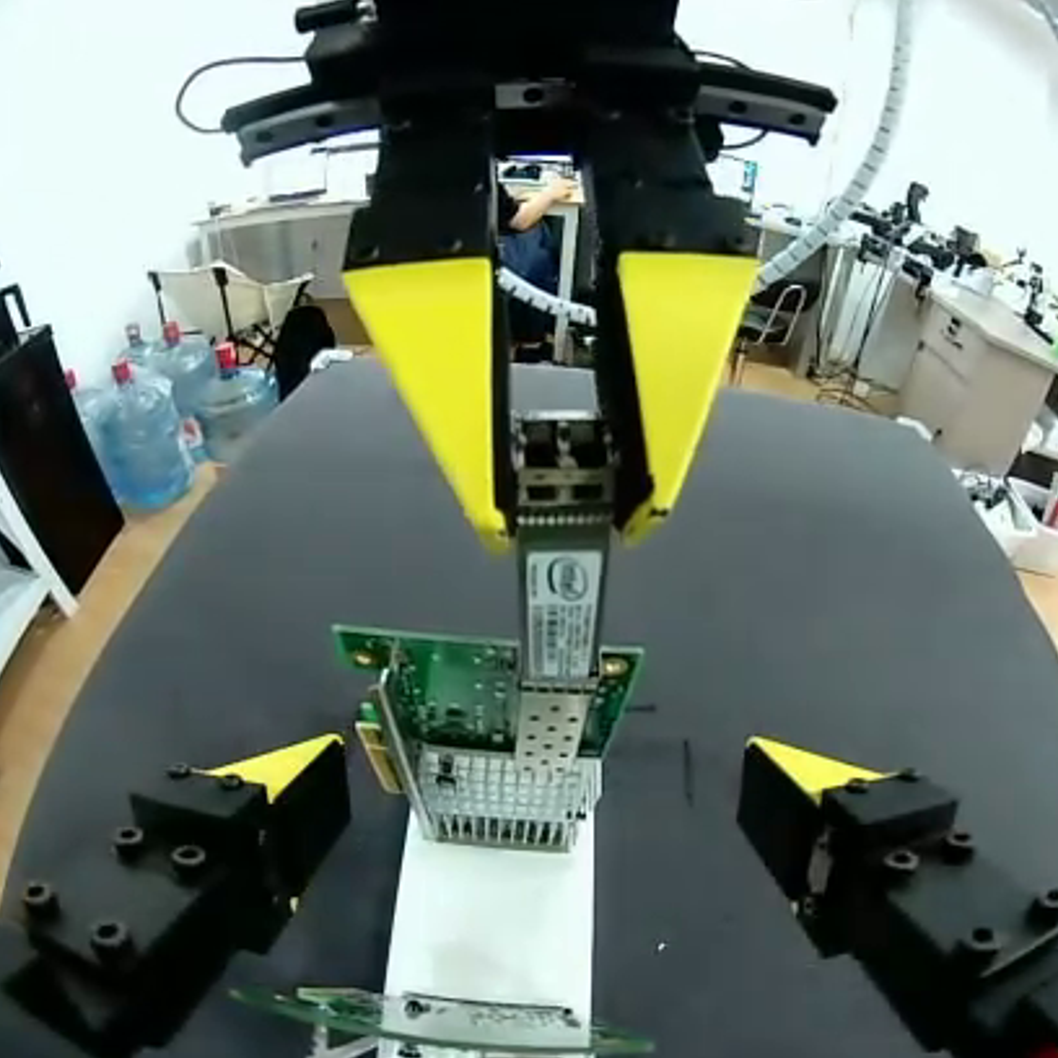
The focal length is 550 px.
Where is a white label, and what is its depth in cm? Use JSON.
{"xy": [564, 579], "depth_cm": 8.5}
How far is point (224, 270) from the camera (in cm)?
140.8
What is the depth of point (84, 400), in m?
1.21
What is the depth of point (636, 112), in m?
0.08
